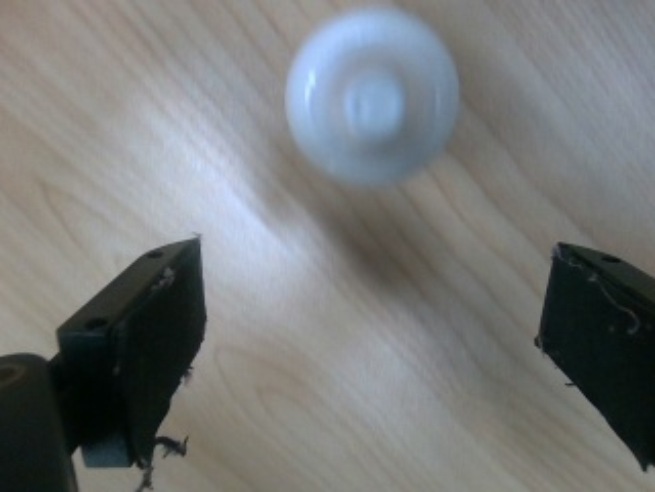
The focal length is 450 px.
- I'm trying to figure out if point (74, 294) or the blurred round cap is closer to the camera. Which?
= blurred round cap
